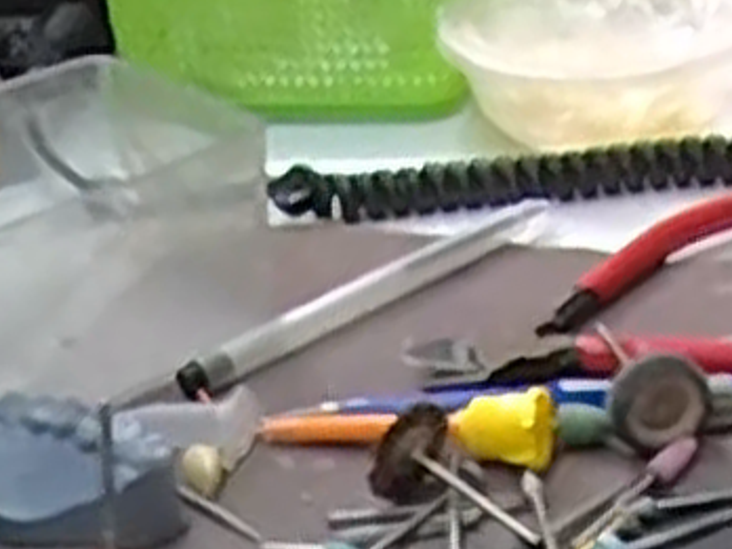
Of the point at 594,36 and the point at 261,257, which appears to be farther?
the point at 594,36

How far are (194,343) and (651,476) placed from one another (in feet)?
0.432

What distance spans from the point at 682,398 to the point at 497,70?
165 millimetres

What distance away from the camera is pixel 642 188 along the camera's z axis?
1.584 feet

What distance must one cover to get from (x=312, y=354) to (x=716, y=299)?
0.113 m

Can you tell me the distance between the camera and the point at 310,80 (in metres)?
0.550

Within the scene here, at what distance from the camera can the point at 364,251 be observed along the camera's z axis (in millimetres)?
463

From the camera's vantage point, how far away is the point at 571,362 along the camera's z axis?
15.48 inches

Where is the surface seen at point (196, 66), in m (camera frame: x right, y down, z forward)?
(-0.060, -0.074, 0.562)

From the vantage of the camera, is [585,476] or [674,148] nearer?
[585,476]

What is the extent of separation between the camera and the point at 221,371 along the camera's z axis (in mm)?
409

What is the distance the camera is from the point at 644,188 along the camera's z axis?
483 millimetres

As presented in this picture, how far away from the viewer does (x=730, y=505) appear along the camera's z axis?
34.2cm

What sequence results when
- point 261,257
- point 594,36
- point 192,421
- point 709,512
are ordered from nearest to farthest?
point 709,512 → point 192,421 → point 261,257 → point 594,36

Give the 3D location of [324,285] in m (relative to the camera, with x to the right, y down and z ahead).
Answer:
(-0.011, 0.003, 0.445)

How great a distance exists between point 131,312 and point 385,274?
7.0 centimetres

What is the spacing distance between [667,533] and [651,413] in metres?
0.034

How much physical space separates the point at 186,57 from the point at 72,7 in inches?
1.95

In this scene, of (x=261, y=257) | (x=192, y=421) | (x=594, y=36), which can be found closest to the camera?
(x=192, y=421)

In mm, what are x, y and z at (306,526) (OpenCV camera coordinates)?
(-13, 57, 356)

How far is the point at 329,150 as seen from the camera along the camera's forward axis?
554mm

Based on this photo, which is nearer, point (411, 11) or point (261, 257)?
point (261, 257)

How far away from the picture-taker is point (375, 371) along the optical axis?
40.7 centimetres
